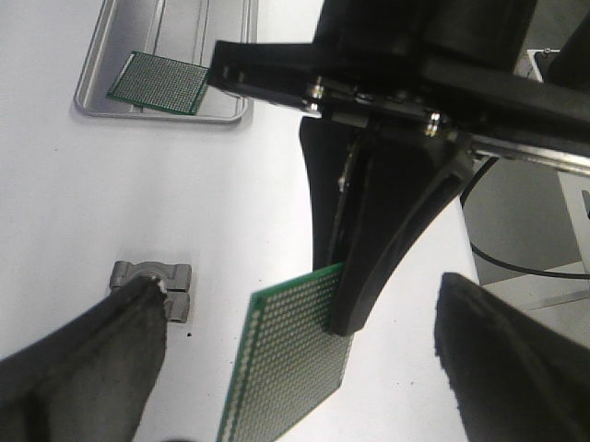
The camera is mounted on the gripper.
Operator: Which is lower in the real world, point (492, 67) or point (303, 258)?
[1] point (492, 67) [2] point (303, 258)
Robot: 2
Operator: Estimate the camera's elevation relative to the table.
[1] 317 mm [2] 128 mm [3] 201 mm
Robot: 1
